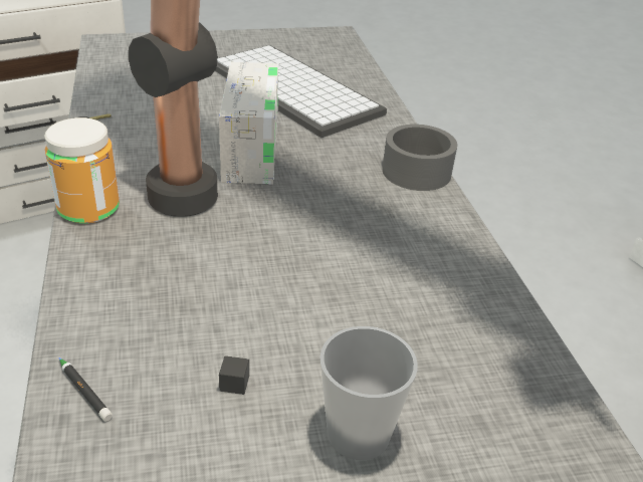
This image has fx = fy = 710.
<question>Estimate depth: the box seen at (x=249, y=124).
A: 869 mm
B: 465 mm</question>
<answer>A</answer>
<question>What depth does the camera see the spot at (x=55, y=2) at?
A: 1947 mm
B: 888 mm
C: 405 mm
D: 185 mm</question>
<answer>A</answer>
<question>Please tell me whether the cup seen at (x=369, y=374) or the jar seen at (x=81, y=170) is farther from the camera.
A: the jar
B: the cup</question>
<answer>A</answer>
<question>How much further away from here is the keyboard seen at (x=309, y=93) than the spot at (x=401, y=372)?
A: 968 mm
B: 283 mm
C: 523 mm</question>
<answer>C</answer>
<question>Please determine whether the spot at (x=472, y=360) is closer to the camera than the spot at (x=362, y=330).
A: Yes
B: No</question>
<answer>B</answer>
